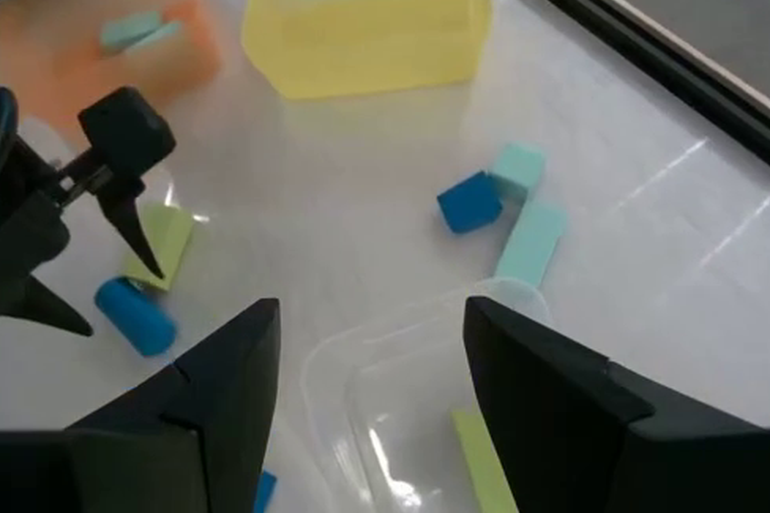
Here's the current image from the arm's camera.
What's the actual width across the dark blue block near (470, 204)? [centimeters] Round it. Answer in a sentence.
To fit around the dark blue block near (470, 204), the fingers should spread 4 centimeters.
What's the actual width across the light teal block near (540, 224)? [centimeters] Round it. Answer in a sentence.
To fit around the light teal block near (540, 224), the fingers should spread 3 centimeters.
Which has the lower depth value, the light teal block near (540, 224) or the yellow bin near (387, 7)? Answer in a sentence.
The nearer to the camera, of the light teal block near (540, 224) and the yellow bin near (387, 7), is the light teal block.
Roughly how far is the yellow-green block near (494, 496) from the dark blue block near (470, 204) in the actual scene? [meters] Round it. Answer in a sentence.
Going straight from the yellow-green block near (494, 496) to the dark blue block near (470, 204) covers 0.18 meters.
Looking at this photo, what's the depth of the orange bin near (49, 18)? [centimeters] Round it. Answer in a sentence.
The orange bin near (49, 18) lies at roughly 49 centimeters from the camera.
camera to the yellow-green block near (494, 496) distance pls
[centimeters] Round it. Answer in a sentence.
The yellow-green block near (494, 496) is at a depth of 28 centimeters.
